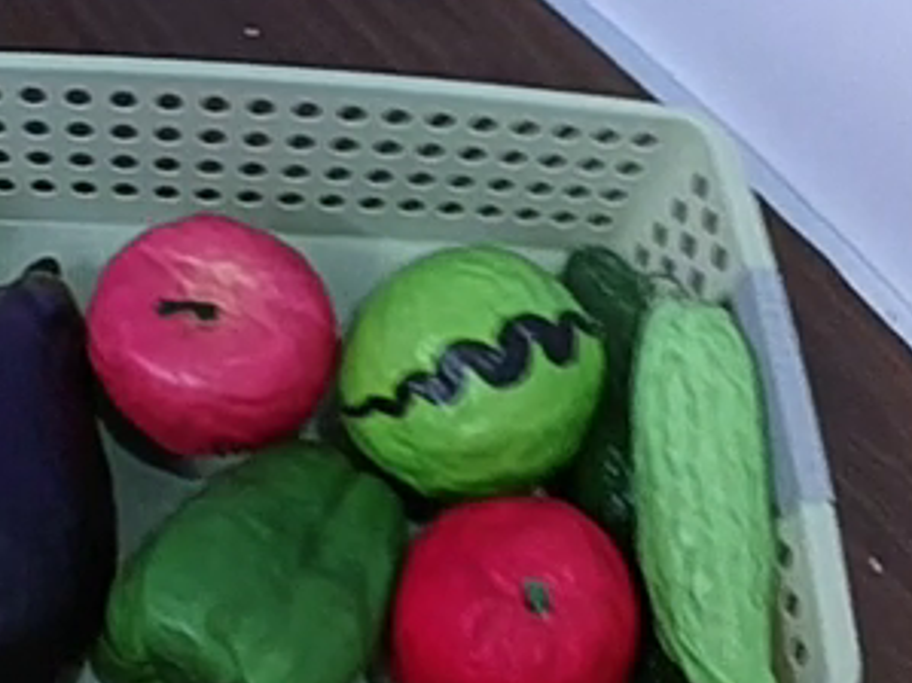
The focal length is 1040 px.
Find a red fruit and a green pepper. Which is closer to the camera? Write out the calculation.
Red fruit: pixel (211, 327), depth: about 29.0 cm
Green pepper: pixel (257, 586), depth: about 25.1 cm
Compare the depths: 25.1 < 29.0
Closer: green pepper
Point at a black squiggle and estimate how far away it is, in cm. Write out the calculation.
Position in the image: (471, 367)
Edge pixels: (353, 416), (587, 320)
Size in pixels = sqrt((587 - 353)^2 + (416 - 320)^2) = 253 px
Real size: about 7.4 cm
Depth = focal length * real size / size in pixels = 1040 * 7.4 / 253 = 30.4 cm
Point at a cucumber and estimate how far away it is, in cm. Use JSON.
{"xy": [700, 449], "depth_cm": 28.1}
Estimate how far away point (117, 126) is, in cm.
32.8
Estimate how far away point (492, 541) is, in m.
0.270
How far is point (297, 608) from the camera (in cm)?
25.3
